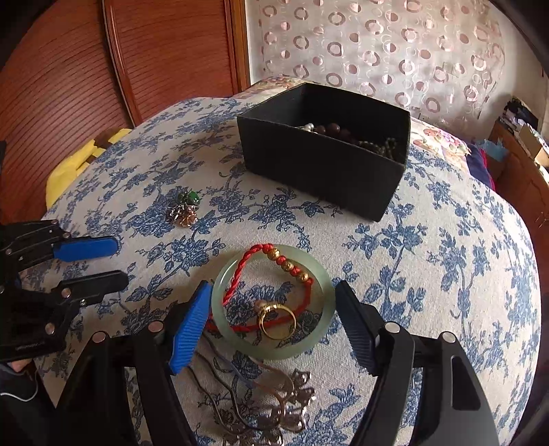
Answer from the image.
**Question:** Is it pixel (288, 337) or pixel (295, 245) that's farther from the camera?
**Answer:** pixel (295, 245)

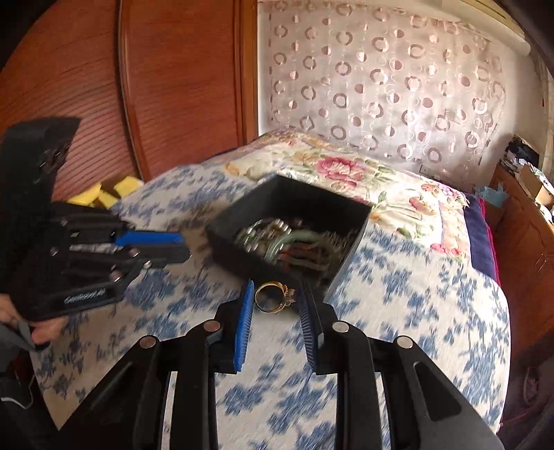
**Question:** Is it pixel (390, 92) or pixel (351, 125) that's farther from the camera?
**Answer:** pixel (351, 125)

